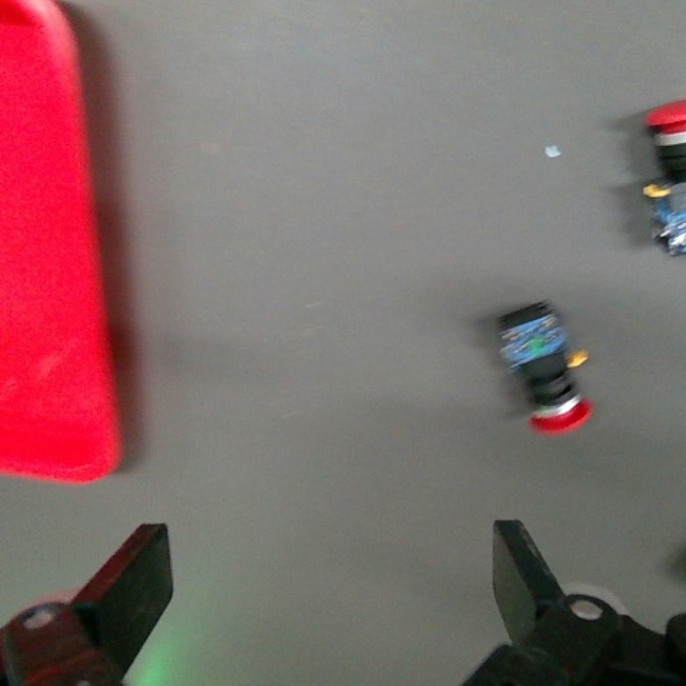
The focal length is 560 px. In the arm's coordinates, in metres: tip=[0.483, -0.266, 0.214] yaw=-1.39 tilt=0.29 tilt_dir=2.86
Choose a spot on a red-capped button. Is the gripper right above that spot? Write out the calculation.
Red-capped button: pixel (683, 115)
Spot straight below the gripper: (395, 330)
Error right in the image: about 0.148 m
Error up in the image: about 0.129 m
Image right, in the arm's axes = (cos(yaw), sin(yaw)) = (cos(-1.39), sin(-1.39)) = (0.180, -0.984)
Image up, in the arm's axes = (-sin(yaw), cos(yaw)) = (0.984, 0.180)
Move = error right * image right + error up * image up = 0.148 * (0.180, -0.984) + 0.129 * (0.984, 0.180) = (0.154, -0.122) m
New position = tip + move = (0.483, -0.266) + (0.154, -0.122) = (0.637, -0.388) m
Length of the move = sqrt(0.154^2 + (-0.122)^2) = 0.196 m
Lined up (within 0.02 m)? 0.196 >= 0.02, so no
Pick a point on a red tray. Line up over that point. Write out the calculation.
Red tray: pixel (10, 385)
Spot straight below the gripper: (395, 330)
Error right in the image: about -0.302 m
Error up in the image: about -0.054 m
Image right, in the arm's axes = (cos(yaw), sin(yaw)) = (cos(-1.39), sin(-1.39)) = (0.180, -0.984)
Image up, in the arm's axes = (-sin(yaw), cos(yaw)) = (0.984, 0.180)
Move = error right * image right + error up * image up = -0.302 * (0.180, -0.984) + (-0.054) * (0.984, 0.180) = (-0.107, 0.287) m
New position = tip + move = (0.483, -0.266) + (-0.107, 0.287) = (0.376, 0.021) m
Length of the move = sqrt((-0.107)^2 + 0.287^2) = 0.306 m
Lined up before moving (within 0.02 m)? 0.306 >= 0.02, so no
